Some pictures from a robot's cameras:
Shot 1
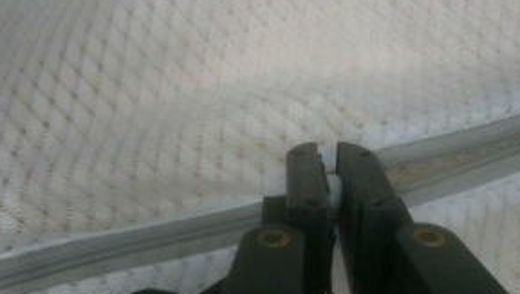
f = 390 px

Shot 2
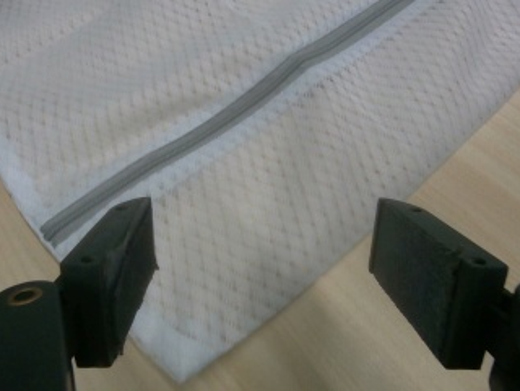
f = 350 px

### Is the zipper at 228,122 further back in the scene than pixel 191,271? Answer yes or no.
yes

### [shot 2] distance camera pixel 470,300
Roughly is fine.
0.07m

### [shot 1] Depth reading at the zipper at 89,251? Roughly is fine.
0.11m

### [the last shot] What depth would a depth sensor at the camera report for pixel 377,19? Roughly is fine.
0.21m

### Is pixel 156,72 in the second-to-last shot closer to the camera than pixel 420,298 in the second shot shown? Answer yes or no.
no

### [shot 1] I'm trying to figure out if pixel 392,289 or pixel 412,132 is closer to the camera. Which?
pixel 392,289

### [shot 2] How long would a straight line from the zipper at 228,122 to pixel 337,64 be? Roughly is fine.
0.07m

